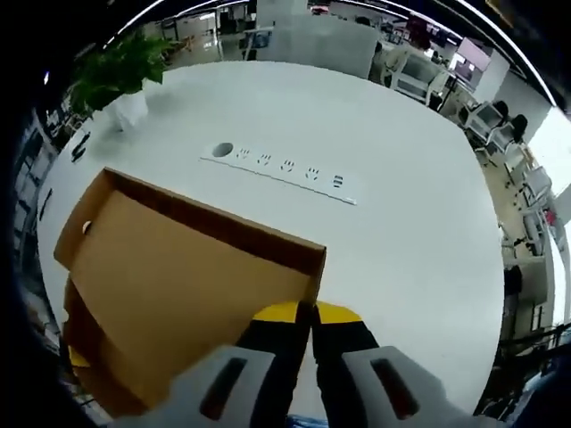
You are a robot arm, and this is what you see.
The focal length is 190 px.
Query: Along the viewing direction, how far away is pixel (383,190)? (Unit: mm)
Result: The depth is 298 millimetres.
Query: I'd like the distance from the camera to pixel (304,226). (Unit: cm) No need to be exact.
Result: Depth: 25 centimetres.
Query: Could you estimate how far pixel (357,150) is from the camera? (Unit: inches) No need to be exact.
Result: Somewhere near 13 inches.
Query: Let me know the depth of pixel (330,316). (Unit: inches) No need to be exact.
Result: Close to 3 inches.
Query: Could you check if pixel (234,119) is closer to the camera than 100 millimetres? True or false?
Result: false
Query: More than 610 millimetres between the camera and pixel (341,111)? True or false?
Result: false
